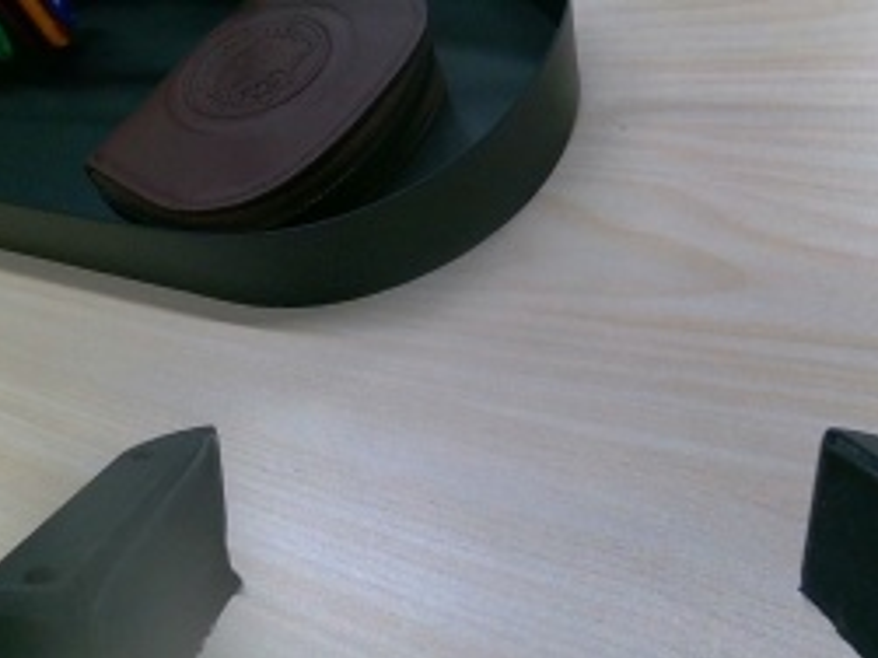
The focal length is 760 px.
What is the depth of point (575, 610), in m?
0.155
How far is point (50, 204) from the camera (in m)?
0.271
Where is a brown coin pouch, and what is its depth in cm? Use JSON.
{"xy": [281, 127], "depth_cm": 21.1}
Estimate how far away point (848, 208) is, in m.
0.187
